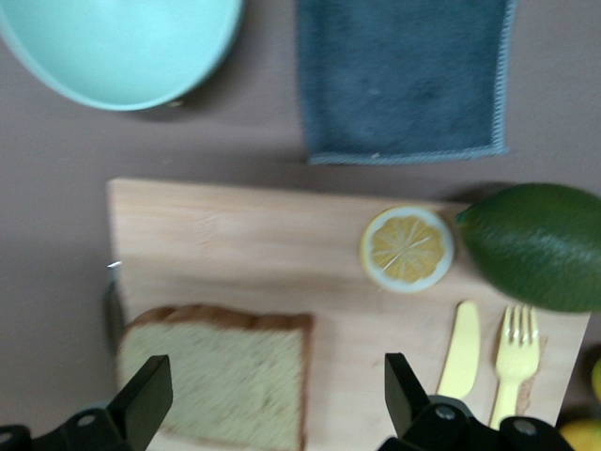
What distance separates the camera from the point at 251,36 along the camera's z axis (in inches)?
8.74

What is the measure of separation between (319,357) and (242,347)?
0.058 metres

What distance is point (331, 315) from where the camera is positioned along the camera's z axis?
0.846ft

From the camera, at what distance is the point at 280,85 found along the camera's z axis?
0.748 feet

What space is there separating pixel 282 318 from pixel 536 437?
18.5cm

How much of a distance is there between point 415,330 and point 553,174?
0.438ft

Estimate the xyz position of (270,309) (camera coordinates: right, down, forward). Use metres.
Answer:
(-0.023, 0.060, 0.263)

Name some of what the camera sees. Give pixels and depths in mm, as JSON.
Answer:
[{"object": "yellow knife", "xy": [460, 349], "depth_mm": 251}, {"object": "lemon slice", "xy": [407, 250], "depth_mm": 235}, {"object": "avocado", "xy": [535, 247], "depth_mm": 173}, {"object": "fork", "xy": [511, 357], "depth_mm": 242}]

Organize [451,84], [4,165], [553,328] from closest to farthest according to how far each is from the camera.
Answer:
[451,84] → [553,328] → [4,165]

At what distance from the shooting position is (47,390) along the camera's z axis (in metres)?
0.318

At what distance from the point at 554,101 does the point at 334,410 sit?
0.849ft

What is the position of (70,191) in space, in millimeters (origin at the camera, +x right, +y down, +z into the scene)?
(-170, -26, 264)

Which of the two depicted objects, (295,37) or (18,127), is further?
(18,127)

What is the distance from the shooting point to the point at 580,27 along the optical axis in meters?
0.202

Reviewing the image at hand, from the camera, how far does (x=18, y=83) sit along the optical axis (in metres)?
0.247

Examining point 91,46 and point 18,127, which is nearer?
point 91,46

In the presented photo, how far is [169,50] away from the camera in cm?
21.4

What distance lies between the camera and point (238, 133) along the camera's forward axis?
23.8 cm
